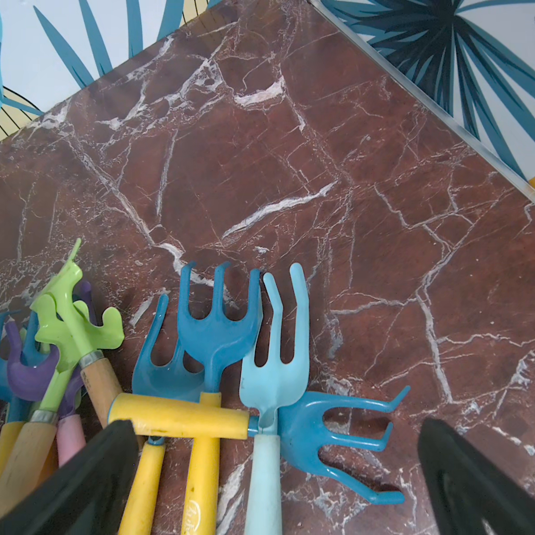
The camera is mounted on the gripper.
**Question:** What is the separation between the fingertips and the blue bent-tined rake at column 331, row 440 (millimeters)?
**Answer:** 148 millimeters.

